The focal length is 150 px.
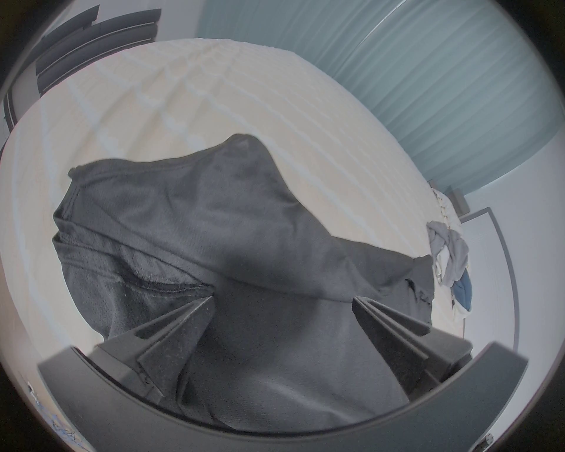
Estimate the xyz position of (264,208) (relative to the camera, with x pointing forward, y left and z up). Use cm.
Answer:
(14.5, 1.6, 1.6)

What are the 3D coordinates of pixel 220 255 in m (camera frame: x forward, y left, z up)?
(0.110, 0.046, -0.023)

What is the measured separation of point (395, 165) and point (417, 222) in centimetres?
22.9

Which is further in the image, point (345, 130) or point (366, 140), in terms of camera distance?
point (366, 140)

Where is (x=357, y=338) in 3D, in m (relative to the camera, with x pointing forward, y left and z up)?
(0.138, -0.087, -0.129)

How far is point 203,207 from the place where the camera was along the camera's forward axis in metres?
0.119

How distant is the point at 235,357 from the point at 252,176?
0.153 meters

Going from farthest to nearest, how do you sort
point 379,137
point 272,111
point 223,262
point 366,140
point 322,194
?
point 379,137, point 366,140, point 272,111, point 322,194, point 223,262

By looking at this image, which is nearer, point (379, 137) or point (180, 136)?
point (180, 136)

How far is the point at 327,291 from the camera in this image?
138mm

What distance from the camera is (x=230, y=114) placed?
0.563 ft

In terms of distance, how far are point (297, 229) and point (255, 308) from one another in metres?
0.080

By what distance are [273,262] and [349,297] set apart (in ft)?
0.312

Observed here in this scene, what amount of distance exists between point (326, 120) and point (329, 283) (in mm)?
343

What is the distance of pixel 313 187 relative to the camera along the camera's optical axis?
0.619 feet

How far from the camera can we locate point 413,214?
372 mm

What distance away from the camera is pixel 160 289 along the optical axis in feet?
0.269

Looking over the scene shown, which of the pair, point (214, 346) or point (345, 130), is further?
point (345, 130)

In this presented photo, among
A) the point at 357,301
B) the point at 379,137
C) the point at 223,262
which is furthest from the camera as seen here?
the point at 379,137

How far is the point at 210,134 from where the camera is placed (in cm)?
14.6

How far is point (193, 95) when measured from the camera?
154mm

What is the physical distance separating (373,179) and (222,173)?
30.6 cm

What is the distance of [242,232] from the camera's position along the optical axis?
0.126 meters
